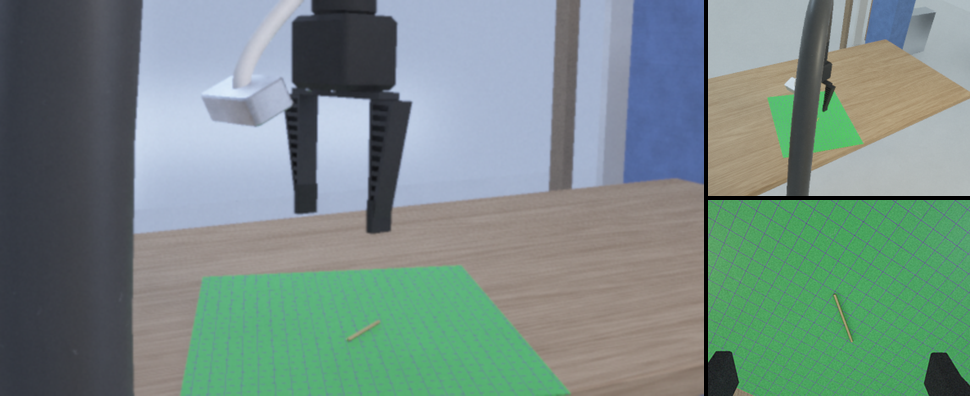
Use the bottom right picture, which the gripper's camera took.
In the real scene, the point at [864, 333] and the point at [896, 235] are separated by 9 cm, point to point.
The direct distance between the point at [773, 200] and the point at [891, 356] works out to 18 cm.
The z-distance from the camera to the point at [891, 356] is 24 cm.
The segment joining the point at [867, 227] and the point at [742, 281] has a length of 12 cm.
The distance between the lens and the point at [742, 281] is 21 cm.
